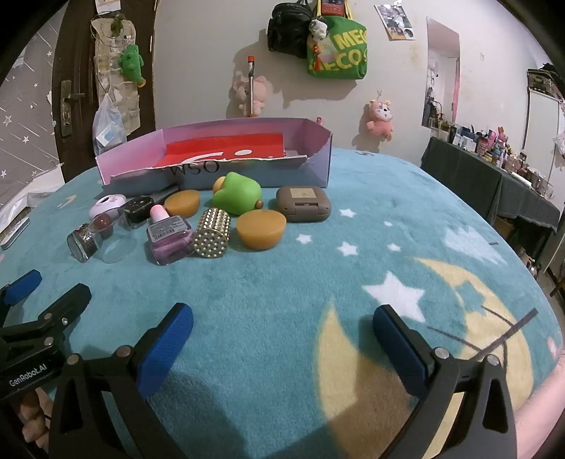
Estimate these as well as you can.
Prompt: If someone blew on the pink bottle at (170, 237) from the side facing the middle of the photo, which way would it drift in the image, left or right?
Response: Left

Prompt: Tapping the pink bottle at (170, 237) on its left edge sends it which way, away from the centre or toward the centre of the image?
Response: Toward the centre

